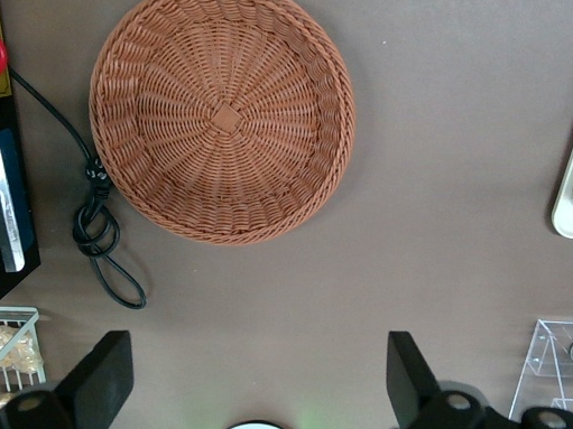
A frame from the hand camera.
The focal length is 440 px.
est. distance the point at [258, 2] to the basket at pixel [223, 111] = 12.8 cm
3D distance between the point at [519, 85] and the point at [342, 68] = 22.5 cm
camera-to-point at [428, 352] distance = 65.3 cm
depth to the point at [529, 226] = 57.1 cm
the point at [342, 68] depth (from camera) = 44.6 cm
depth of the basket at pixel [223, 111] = 50.4 cm
